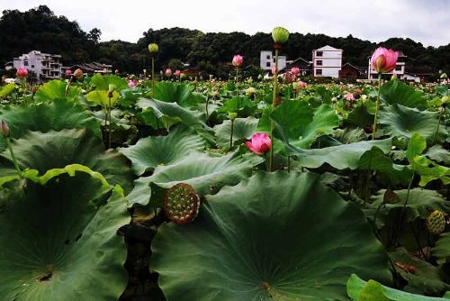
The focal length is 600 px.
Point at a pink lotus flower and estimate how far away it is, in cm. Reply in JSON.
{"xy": [383, 59], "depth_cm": 228.9}
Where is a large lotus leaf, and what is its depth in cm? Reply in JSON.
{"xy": [195, 176], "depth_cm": 204.4}
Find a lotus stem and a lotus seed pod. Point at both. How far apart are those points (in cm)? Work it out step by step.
Lotus stem: at (273, 108), depth ~ 210.3 cm
Lotus seed pod: at (181, 204), depth ~ 171.8 cm
Gap across the image ~ 41.9 cm
Depth gap = 210.3 - 171.8 = 38.5 cm
Total distance = sqrt(gap across the image**2 + depth gap**2) = sqrt(41.9**2 + 38.5**2) = 56.9 cm
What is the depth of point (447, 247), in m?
2.015
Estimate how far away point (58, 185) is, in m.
1.800
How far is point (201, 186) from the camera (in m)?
1.822
